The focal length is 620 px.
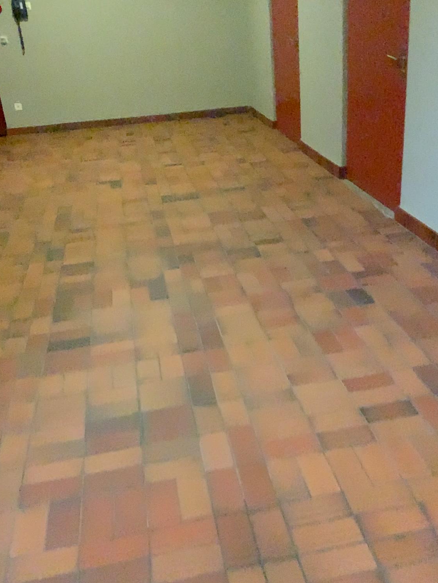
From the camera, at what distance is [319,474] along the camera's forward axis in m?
1.99

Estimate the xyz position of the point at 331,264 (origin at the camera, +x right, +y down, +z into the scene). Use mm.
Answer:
(651, -155, 3584)

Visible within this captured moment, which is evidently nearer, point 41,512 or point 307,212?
point 41,512

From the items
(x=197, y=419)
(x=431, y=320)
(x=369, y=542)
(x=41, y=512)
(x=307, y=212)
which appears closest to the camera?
(x=369, y=542)

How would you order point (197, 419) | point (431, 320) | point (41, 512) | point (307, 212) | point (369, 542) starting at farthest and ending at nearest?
point (307, 212), point (431, 320), point (197, 419), point (41, 512), point (369, 542)

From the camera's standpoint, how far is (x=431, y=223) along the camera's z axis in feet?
12.2

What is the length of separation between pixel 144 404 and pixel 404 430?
99cm

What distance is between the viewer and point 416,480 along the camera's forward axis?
1928 millimetres

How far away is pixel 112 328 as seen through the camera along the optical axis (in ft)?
9.99

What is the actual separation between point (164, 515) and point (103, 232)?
283 centimetres

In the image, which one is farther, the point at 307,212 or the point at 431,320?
the point at 307,212

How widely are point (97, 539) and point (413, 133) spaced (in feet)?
9.89

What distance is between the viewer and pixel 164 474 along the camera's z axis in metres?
2.06

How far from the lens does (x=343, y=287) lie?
328 centimetres

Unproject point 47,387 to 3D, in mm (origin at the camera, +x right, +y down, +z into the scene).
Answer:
(-715, 402, 2613)

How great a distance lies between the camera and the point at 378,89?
427 cm

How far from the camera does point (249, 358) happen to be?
2.71 m

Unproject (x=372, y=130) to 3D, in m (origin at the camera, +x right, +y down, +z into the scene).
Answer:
(1.10, -1.16, 4.45)

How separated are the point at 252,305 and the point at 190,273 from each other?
0.58m

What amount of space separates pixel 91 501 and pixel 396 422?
1087 mm

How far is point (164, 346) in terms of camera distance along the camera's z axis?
2850 millimetres

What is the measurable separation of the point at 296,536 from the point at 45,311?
2.00m
